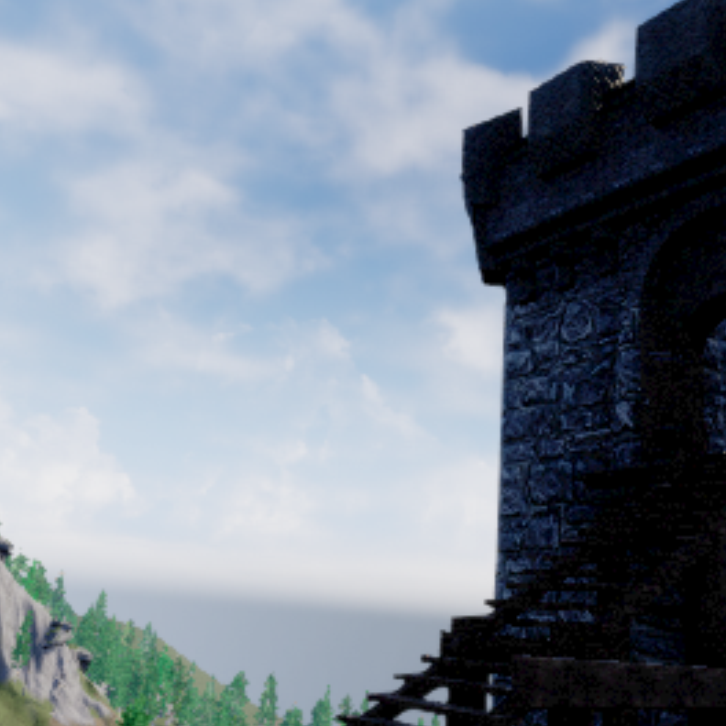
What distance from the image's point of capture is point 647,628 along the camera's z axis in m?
13.5

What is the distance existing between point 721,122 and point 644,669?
9309 millimetres

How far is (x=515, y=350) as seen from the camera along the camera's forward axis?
1730 cm

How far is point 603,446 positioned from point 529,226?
182 inches

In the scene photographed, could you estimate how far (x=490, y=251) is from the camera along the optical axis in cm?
1792

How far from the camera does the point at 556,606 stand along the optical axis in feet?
29.8

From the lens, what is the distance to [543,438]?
16162 millimetres

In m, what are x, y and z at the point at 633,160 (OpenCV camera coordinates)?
(4.70, -3.51, 15.21)

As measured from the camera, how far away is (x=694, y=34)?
1403cm

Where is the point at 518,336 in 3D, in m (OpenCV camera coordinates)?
(3.08, -0.52, 17.33)

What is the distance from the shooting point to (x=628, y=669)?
25.8ft

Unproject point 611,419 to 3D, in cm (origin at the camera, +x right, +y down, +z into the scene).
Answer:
(424, 95, 1495)

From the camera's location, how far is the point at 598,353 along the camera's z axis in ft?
51.0

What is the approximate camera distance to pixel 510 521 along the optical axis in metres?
16.4
